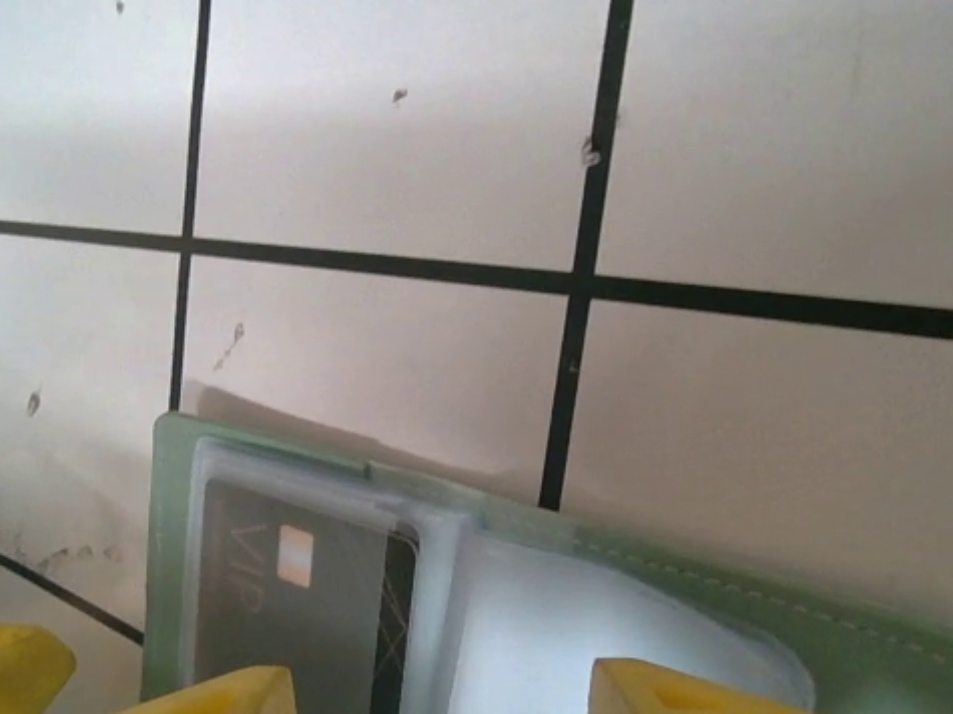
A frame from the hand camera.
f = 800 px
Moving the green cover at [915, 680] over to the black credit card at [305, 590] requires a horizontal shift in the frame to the left.
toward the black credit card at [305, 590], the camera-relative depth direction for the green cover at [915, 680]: farther
